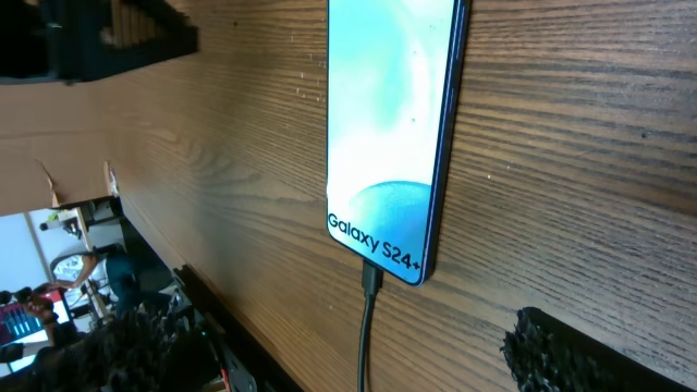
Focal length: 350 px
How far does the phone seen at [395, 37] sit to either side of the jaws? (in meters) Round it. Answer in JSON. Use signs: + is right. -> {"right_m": 0.02}
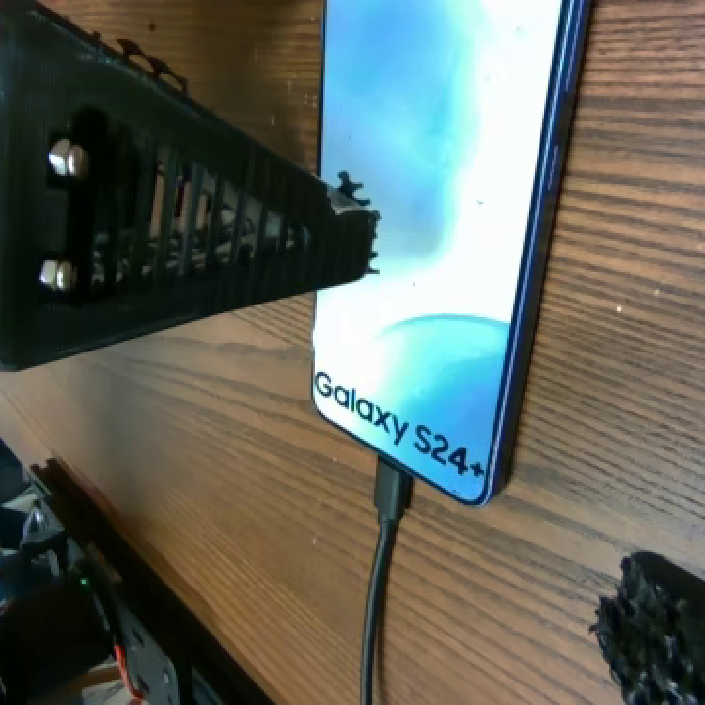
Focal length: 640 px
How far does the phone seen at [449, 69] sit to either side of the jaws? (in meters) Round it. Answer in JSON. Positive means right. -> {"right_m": 0.03}
